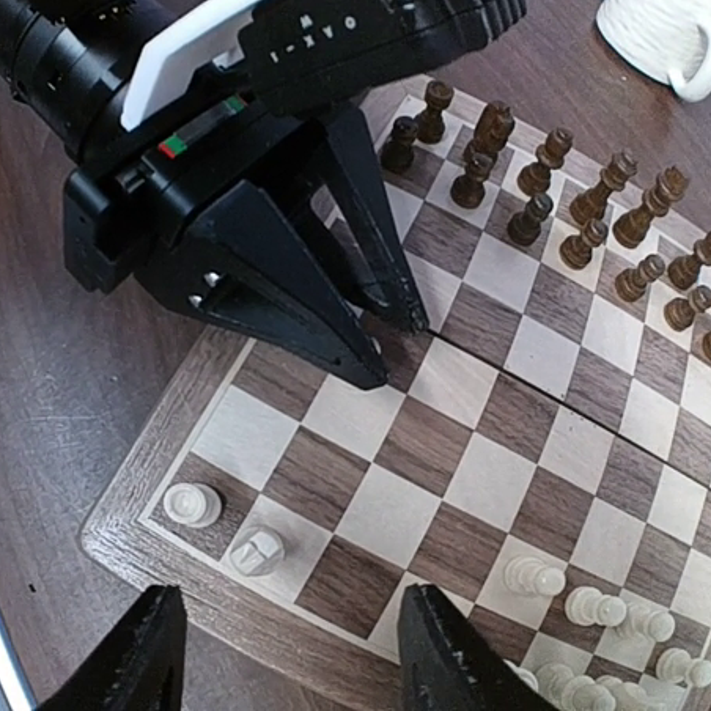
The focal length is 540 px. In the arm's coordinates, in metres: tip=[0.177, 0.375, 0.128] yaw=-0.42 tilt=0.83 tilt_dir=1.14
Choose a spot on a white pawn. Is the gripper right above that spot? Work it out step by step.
White pawn: pixel (587, 607)
Going straight down, the gripper lands at: (289, 585)
Error right in the picture: about 0.113 m
Error up in the picture: about -0.020 m
Picture right, in the arm's axes = (cos(yaw), sin(yaw)) = (cos(-0.42), sin(-0.42)) = (0.913, -0.408)
Picture up, in the arm's axes = (-sin(yaw), cos(yaw)) = (0.408, 0.913)
Move = error right * picture right + error up * picture up = 0.113 * (0.913, -0.408) + (-0.020) * (0.408, 0.913) = (0.095, -0.064) m
Target = tip + move = (0.177, 0.375) + (0.095, -0.064) = (0.272, 0.311) m
Length of the move = sqrt(0.095^2 + (-0.064)^2) = 0.115 m
Lined up (within 0.02 m)? 0.115 >= 0.02, so no
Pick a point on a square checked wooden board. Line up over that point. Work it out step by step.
Square checked wooden board: pixel (560, 428)
Going straight down, the gripper lands at: (289, 585)
Error right in the picture: about 0.112 m
Error up in the picture: about 0.054 m
Picture right, in the arm's axes = (cos(yaw), sin(yaw)) = (cos(-0.42), sin(-0.42)) = (0.913, -0.408)
Picture up, in the arm's axes = (-sin(yaw), cos(yaw)) = (0.408, 0.913)
Move = error right * picture right + error up * picture up = 0.112 * (0.913, -0.408) + 0.054 * (0.408, 0.913) = (0.124, 0.004) m
Target = tip + move = (0.177, 0.375) + (0.124, 0.004) = (0.301, 0.379) m
Length of the move = sqrt(0.124^2 + 0.004^2) = 0.124 m
Already lined up (within 0.02 m)? 0.124 >= 0.02, so no
